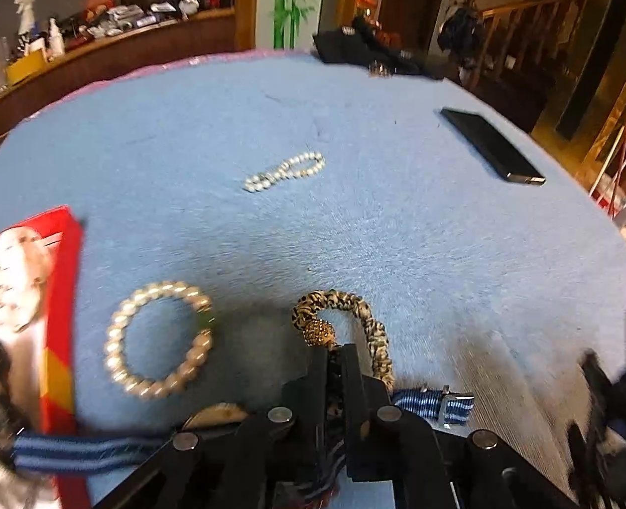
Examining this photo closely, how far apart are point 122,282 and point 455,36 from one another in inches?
115.52

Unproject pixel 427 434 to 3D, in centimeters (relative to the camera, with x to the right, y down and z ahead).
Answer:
(2.9, 4.6, 6.5)

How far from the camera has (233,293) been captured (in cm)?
17.4

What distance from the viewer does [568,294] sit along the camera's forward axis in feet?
0.619

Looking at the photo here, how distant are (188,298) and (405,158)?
23.2 centimetres

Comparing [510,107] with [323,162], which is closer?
[323,162]

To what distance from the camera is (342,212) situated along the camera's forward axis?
0.733 feet

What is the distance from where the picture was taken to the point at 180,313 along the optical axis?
0.162 meters

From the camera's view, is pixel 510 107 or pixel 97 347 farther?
pixel 510 107

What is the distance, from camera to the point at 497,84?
2.105 metres

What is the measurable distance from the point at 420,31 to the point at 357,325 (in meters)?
4.970

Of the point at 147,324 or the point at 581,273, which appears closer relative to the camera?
the point at 147,324

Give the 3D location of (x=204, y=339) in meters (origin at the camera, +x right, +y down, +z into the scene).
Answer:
(-0.057, 0.043, 0.149)

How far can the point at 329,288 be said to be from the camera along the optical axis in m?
0.180

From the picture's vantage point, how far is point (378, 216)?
0.733 feet

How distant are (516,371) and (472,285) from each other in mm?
67

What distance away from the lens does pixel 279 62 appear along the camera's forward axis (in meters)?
0.467

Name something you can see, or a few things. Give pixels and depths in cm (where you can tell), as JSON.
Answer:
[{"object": "small pearl bracelet", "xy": [285, 171]}, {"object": "leopard-print bracelet", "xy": [367, 325]}, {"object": "red tray", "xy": [61, 300]}, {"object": "black phone", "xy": [491, 145], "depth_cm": 31.6}, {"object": "cream bead bracelet", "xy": [158, 340]}, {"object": "red bead bracelet", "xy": [302, 507]}]
